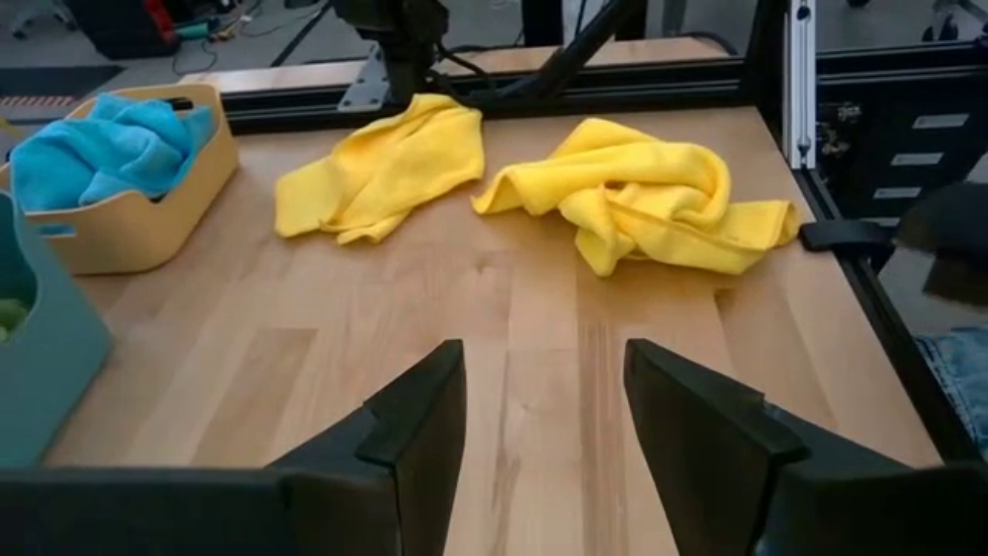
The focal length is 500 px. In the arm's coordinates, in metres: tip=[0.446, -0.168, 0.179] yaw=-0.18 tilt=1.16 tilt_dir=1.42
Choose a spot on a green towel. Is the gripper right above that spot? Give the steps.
Green towel: at (11, 308)
Going straight down, the gripper lands: below the picture
Error right in the picture ≈ -0.331 m
Error up in the picture ≈ 0.151 m
Picture right, in the arm's axes = (cos(yaw), sin(yaw)) = (cos(-0.18), sin(-0.18)) = (0.984, -0.179)
Picture up, in the arm's axes = (-sin(yaw), cos(yaw)) = (0.179, 0.984)
Move = error right · picture right + error up · picture up = -0.331 · (0.984, -0.179) + 0.151 · (0.179, 0.984) = (-0.299, 0.208) m
New position = tip + move = (0.446, -0.168) + (-0.299, 0.208) = (0.147, 0.040) m
Length of the move = √((-0.299)² + 0.208²) = 0.364 m
Lined up (within 0.02 m)? 0.364 ≥ 0.02, so no
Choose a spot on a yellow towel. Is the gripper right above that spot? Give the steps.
Yellow towel: at (639, 187)
Going straight down, the gripper lands: below the picture
Error right in the picture ≈ 0.085 m
Error up in the picture ≈ 0.252 m
Picture right, in the arm's axes = (cos(yaw), sin(yaw)) = (cos(-0.18), sin(-0.18)) = (0.984, -0.179)
Picture up, in the arm's axes = (-sin(yaw), cos(yaw)) = (0.179, 0.984)
Move = error right · picture right + error up · picture up = 0.085 · (0.984, -0.179) + 0.252 · (0.179, 0.984) = (0.129, 0.233) m
New position = tip + move = (0.446, -0.168) + (0.129, 0.233) = (0.575, 0.065) m
Length of the move = √(0.129² + 0.233²) = 0.266 m
Lined up (within 0.02 m)? 0.266 ≥ 0.02, so no
